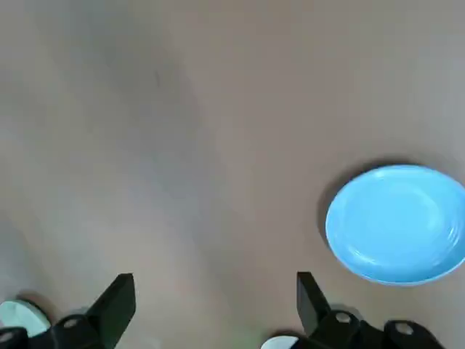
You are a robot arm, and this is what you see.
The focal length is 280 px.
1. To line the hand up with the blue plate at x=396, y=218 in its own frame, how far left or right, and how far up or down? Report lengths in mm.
Right: 254 mm / down: 41 mm.
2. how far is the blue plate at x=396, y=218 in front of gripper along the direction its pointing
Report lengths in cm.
26.5 cm.
